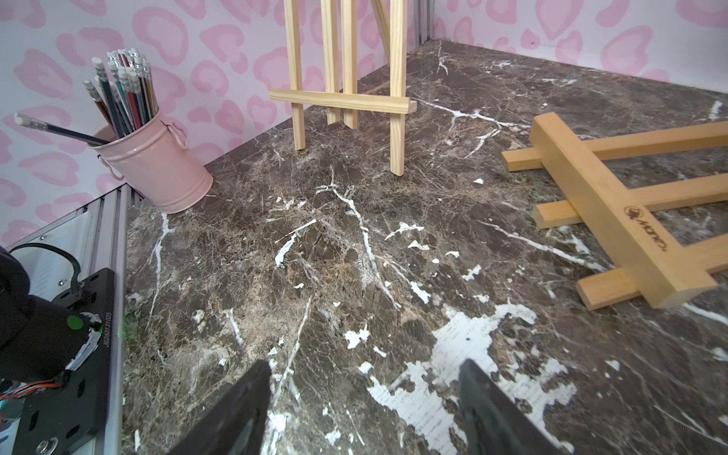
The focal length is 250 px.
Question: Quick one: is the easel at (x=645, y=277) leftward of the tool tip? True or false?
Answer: False.

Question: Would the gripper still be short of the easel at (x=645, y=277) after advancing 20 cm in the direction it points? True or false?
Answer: False.

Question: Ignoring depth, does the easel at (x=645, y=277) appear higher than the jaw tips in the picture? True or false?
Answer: True.

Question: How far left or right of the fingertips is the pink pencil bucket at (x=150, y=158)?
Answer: Left by 28.0 cm.

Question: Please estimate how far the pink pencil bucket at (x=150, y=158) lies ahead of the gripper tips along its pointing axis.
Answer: Approximately 27.2 cm.

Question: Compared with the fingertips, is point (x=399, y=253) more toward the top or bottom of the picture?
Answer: Top.

